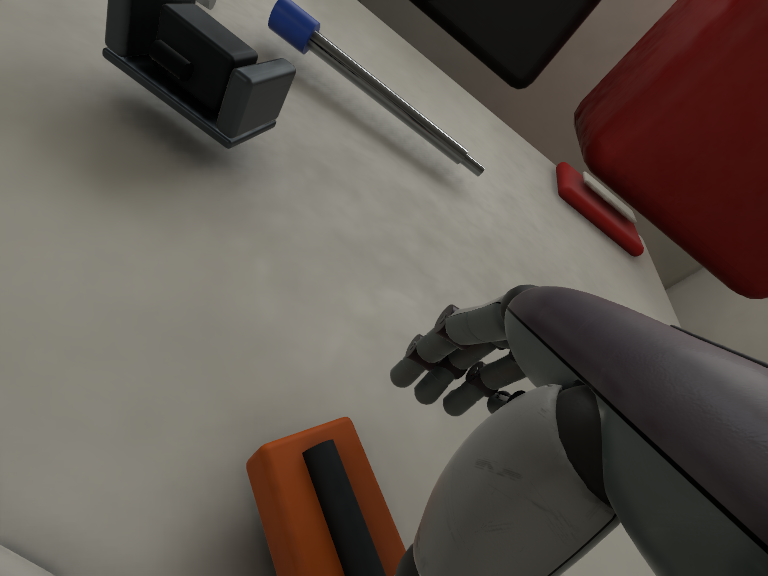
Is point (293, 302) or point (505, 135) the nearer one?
point (293, 302)

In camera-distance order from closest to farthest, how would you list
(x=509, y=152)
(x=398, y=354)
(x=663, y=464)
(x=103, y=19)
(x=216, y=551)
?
(x=663, y=464)
(x=216, y=551)
(x=398, y=354)
(x=103, y=19)
(x=509, y=152)

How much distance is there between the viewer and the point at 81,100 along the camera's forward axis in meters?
0.293

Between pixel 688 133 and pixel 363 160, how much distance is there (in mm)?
968

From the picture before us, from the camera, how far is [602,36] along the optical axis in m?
2.029

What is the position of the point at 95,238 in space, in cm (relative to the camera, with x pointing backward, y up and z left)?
(-23.5, 2.9, 17.2)

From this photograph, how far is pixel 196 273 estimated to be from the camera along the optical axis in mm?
258

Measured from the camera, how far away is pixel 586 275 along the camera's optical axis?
63.8cm

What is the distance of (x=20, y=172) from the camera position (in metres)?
0.235

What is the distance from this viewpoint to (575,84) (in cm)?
217.9

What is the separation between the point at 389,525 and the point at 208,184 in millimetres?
270

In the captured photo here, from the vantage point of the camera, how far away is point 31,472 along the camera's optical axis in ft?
0.529

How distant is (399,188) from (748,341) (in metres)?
2.379

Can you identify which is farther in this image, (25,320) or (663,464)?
(25,320)

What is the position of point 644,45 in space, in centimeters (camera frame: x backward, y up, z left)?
(-122.4, 75.1, -80.6)

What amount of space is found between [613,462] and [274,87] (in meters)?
0.319

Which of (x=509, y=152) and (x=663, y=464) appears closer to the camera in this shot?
(x=663, y=464)

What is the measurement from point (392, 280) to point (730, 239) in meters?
1.206

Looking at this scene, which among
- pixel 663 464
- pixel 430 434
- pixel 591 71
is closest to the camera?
pixel 663 464

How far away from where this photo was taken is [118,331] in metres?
0.211

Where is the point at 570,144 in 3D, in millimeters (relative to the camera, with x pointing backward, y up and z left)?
(-2353, 854, -1109)

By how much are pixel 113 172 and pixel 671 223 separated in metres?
1.322

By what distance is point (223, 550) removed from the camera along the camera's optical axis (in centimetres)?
17.9
